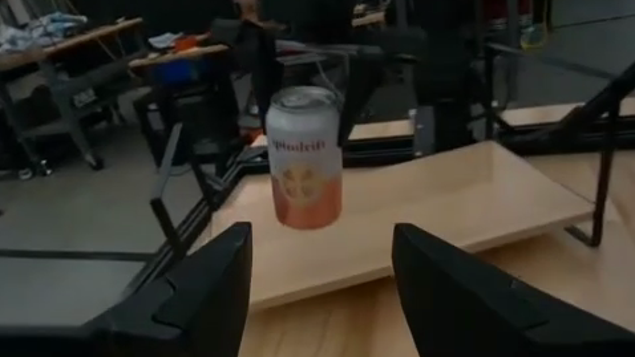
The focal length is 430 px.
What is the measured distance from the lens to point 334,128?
36.3cm

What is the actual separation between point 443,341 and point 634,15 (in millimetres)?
4957

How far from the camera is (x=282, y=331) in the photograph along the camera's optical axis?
44.2cm

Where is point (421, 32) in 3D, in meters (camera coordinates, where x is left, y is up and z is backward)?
(-0.078, 0.111, -0.329)

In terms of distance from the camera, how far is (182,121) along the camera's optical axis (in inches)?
118.36

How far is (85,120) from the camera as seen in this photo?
11.910ft

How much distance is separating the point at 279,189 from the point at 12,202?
12.123 ft

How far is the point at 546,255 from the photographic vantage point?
47.0 centimetres

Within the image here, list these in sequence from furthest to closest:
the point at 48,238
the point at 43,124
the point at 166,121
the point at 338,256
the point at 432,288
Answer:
the point at 43,124
the point at 166,121
the point at 48,238
the point at 338,256
the point at 432,288

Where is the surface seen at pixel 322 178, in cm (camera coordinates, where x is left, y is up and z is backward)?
(-0.3, 0.0, -37.9)

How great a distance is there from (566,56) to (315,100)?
146.59 inches

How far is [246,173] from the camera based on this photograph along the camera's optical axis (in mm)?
768

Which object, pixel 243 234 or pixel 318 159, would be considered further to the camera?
pixel 318 159

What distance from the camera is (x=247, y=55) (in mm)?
356

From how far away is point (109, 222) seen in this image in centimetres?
263.4

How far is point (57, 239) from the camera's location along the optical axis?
8.393 ft

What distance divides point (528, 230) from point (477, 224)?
0.153ft

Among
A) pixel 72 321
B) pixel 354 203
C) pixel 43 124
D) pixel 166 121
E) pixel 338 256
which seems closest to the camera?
pixel 338 256

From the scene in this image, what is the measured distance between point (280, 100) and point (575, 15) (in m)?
4.69

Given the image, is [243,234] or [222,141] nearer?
[243,234]

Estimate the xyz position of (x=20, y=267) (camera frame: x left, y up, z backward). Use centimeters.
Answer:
(171.4, -51.5, -236.0)

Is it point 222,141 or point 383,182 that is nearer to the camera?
point 383,182

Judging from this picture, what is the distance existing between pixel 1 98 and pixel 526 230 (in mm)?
3999
